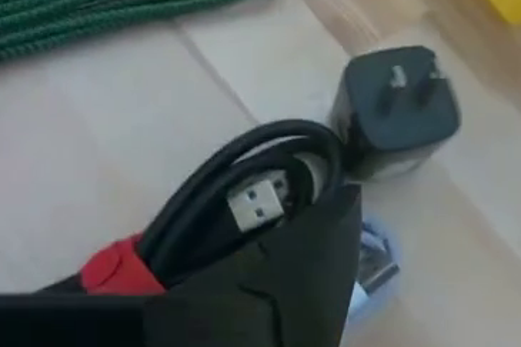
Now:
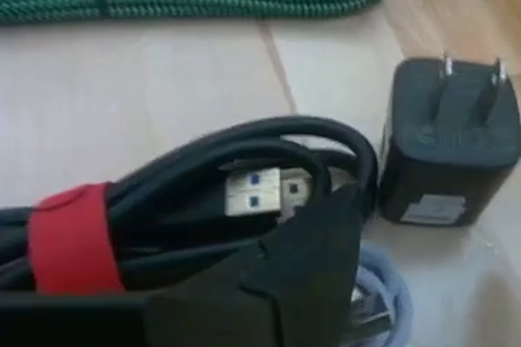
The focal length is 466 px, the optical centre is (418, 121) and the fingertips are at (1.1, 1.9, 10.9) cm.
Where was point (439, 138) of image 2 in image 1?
[396, 127]
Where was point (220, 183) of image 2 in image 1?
[225, 207]
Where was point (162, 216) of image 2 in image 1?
[191, 251]
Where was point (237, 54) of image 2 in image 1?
[159, 62]
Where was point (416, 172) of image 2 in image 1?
[381, 154]
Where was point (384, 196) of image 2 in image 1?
[351, 164]
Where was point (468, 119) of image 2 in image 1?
[413, 104]
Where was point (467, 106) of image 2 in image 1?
[410, 93]
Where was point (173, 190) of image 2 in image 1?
[195, 230]
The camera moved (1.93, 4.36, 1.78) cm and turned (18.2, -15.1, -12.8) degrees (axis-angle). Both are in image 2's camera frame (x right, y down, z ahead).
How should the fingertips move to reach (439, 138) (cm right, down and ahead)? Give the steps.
In image 1: (396, 127)
Lens distortion: small
Without the rotation = (396, 127) rotated by (-18.2, 15.1, 12.8) degrees = (504, 291)
Parallax in y = 291 - 138 = 153 px
Pixels from centre = 291 - 121 = 170 px
Depth = (focal length * move down - pixels from centre * move ahead) / parallax = (466 * 4.36 - 170 * 1.78) / 153 = (2031.76 - 302.6) / 153 = 1729.16 / 153 = 11.3 cm
Right of the camera = (x - centre x) * depth / focal length = (439 - 418) * 11.3 / 466 = 0.5 cm
Down from the camera = (y - centre y) * depth / focal length = (138 - 121) * 11.3 / 466 = 0.4 cm
Offset = (right, down, depth) - fingertips = (0.5, 0.4, 11.3) - (1.1, 1.9, 10.9) = (-0.6, -1.5, 0.4) cm
Between the fingers? maybe
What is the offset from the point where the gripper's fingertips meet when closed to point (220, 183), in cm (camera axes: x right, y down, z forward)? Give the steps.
In image 1: (225, 207)
Lens distortion: small
Without the rotation = (225, 207) rotated by (-18.2, 15.1, 12.8) degrees = (315, 326)
Parallax in y = 326 - 183 = 143 px
Pixels from centre = 326 - 121 = 205 px
Depth = (focal length * move down - pixels from centre * move ahead) / parallax = (466 * 4.36 - 205 * 1.78) / 143 = (2031.76 - 364.9) / 143 = 1666.86 / 143 = 11.7 cm
Right of the camera = (x - centre x) * depth / focal length = (220 - 418) * 11.7 / 466 = -5.0 cm
Down from the camera = (y - centre y) * depth / focal length = (183 - 121) * 11.7 / 466 = 1.6 cm
Offset = (right, down, depth) - fingertips = (-5.0, 1.6, 11.7) - (1.1, 1.9, 10.9) = (-6.1, -0.3, 0.8) cm
Between the fingers? no
